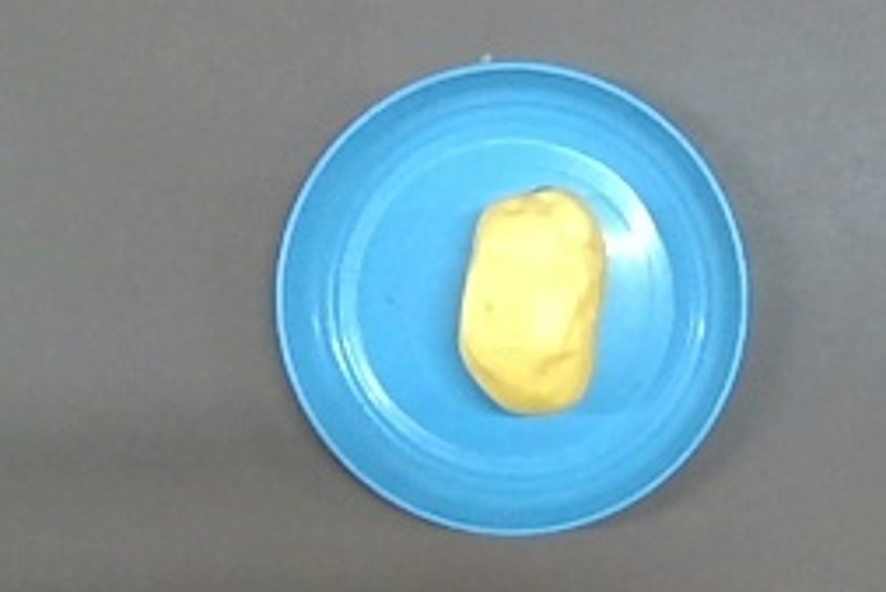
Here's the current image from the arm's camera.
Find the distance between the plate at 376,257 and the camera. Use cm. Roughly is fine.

The image puts the plate at 376,257 at a depth of 59 cm.

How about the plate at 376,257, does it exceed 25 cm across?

no

